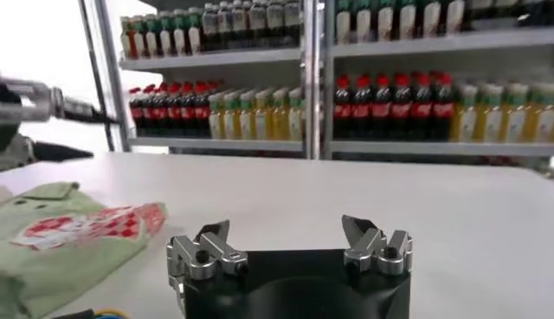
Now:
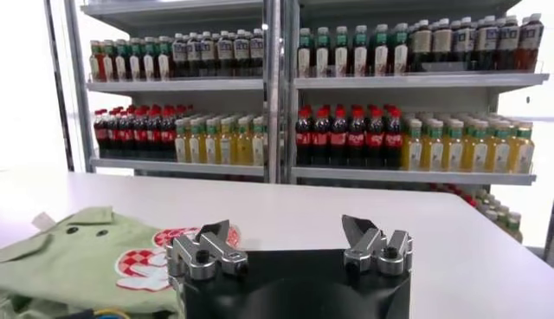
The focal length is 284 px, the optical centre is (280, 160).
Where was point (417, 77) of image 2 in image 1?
[471, 38]
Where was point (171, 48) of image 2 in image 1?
[202, 19]
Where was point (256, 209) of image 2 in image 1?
[307, 188]
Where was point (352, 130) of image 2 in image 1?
[396, 100]
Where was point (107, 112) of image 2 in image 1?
[141, 90]
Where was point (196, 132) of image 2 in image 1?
[230, 107]
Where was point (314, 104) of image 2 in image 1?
[353, 73]
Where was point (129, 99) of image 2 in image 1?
[160, 76]
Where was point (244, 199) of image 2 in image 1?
[292, 177]
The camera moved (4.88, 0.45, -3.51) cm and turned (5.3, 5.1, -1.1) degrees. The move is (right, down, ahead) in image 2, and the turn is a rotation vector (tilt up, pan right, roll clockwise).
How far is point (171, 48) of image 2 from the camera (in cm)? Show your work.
Same point in image 1: (202, 19)
Lens distortion: small
Without the rotation = (202, 19) rotated by (-5.3, -5.1, 1.1) degrees = (180, 45)
Disparity in x = 180 - 171 = 9 px, too small to triangulate
Estimated depth ~ 123.8 cm
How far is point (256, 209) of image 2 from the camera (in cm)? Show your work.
Same point in image 1: (307, 188)
Lens distortion: small
Without the rotation = (307, 188) rotated by (-5.3, -5.1, 1.1) degrees = (281, 215)
Disparity in x = 281 - 256 = 25 px
Pixels from centre = 281 - 280 = 1 px
Depth = (focal length * move right - pixels from centre * move ahead) / disparity = (284 * 4.88 - 1 * (-3.51)) / 25 = (1385.92 - (-3.51)) / 25 = 1389.43 / 25 = 55.6 cm
